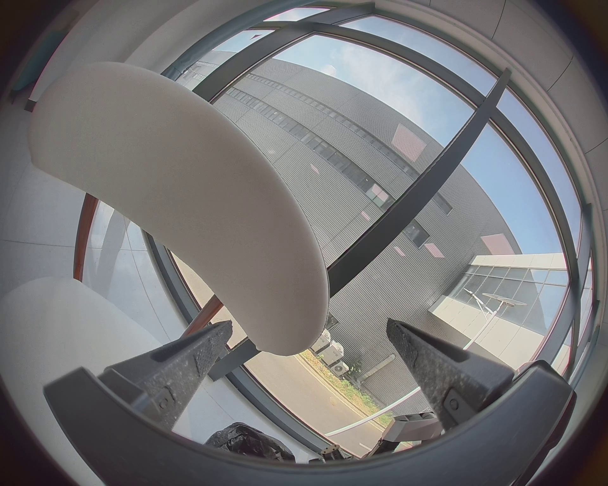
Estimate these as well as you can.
Estimate the distance from the camera to the point at (199, 305). Tell me briefly.
=> Close to 76.9 cm.
what depth is the point at (345, 281) at
Tell me briefly.
=> Approximately 47.3 cm.
How far is the point at (364, 351) from where the picture was taken? Tell me briefly.
=> 64.7 cm.
Tell me the distance between the camera and the point at (194, 293). Tell me briefly.
=> I'd estimate 78.1 cm.
